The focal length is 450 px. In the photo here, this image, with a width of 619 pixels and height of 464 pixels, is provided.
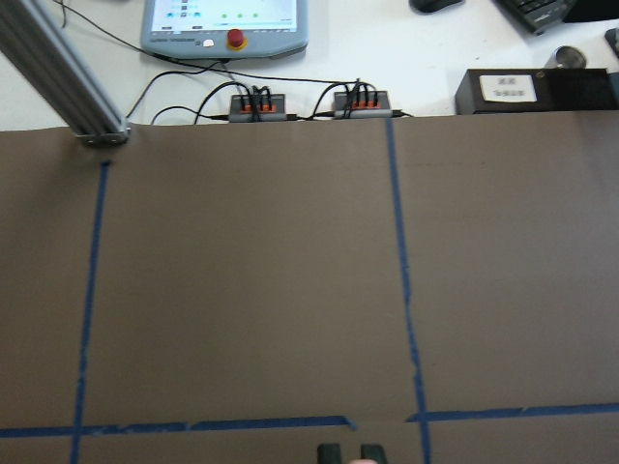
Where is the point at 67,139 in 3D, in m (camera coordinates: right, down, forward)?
(-0.345, -0.129, 0.633)

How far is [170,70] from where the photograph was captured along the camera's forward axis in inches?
31.42

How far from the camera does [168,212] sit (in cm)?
59.7

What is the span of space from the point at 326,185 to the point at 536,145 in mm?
303

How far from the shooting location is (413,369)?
528mm

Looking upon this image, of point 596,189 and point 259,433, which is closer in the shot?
point 259,433

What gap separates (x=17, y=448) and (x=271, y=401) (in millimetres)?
289

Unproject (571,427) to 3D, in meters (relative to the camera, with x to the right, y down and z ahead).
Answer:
(0.296, 0.224, 0.506)

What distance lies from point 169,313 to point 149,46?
1.637 feet

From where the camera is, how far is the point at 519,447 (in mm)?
499

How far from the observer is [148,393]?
1.706ft

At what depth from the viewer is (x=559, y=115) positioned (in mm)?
647

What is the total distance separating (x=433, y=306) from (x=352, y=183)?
19.4 centimetres

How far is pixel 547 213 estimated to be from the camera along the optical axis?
0.595m

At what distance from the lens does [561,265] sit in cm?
57.1

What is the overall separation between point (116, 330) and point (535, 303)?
51.6 centimetres

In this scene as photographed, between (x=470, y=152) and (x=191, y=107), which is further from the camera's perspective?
(x=191, y=107)

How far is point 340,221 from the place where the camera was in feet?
1.942

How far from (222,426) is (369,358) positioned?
18.6cm

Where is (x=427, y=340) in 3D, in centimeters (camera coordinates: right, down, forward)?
(14.1, 13.3, 54.0)

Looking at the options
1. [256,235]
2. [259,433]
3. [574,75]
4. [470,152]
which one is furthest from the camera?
[574,75]

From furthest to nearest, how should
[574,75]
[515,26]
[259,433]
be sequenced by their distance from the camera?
[515,26] → [574,75] → [259,433]

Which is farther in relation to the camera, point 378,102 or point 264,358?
point 378,102
